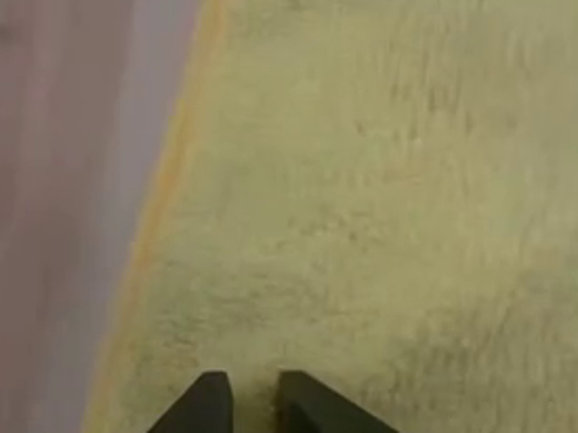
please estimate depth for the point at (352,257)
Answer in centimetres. 11 cm.
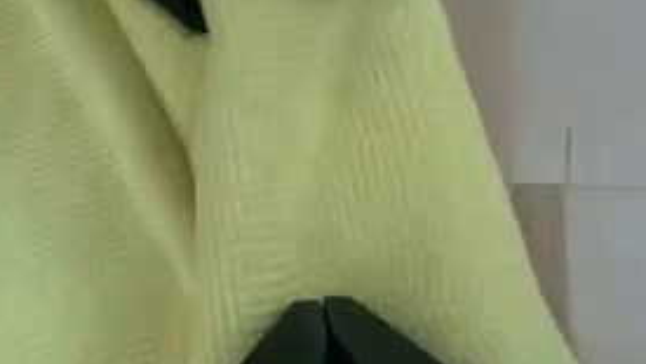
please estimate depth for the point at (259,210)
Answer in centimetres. 11 cm.
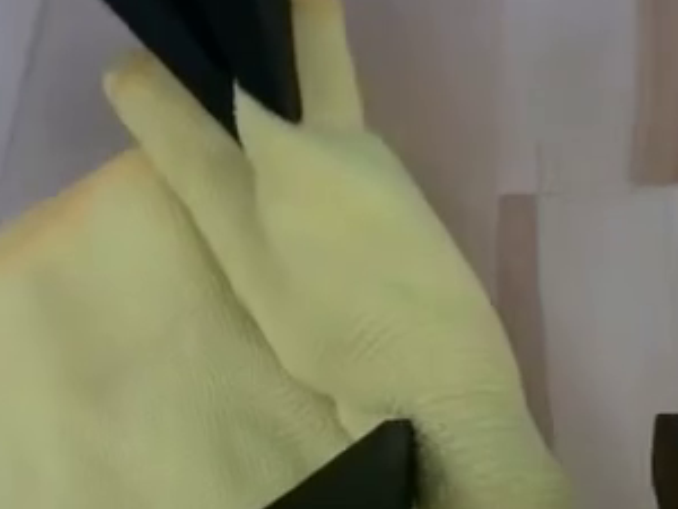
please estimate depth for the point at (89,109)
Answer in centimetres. 21 cm.
